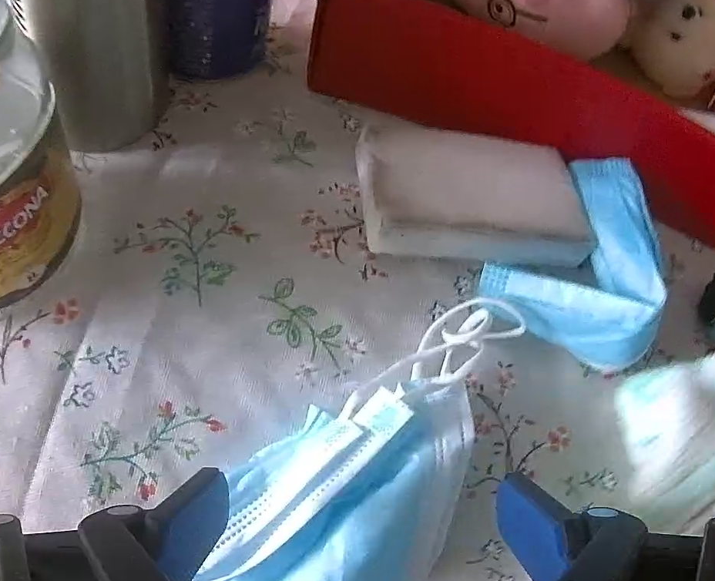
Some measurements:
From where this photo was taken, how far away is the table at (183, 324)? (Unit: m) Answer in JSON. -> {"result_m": 0.207}
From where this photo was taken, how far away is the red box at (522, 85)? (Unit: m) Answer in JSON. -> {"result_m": 0.237}
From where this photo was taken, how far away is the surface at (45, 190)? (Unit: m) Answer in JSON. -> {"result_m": 0.163}
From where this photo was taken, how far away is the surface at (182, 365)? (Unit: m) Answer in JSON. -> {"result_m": 0.201}
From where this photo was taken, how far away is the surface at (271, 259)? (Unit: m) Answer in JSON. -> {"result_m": 0.227}
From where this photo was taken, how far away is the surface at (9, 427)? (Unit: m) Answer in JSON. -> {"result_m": 0.176}
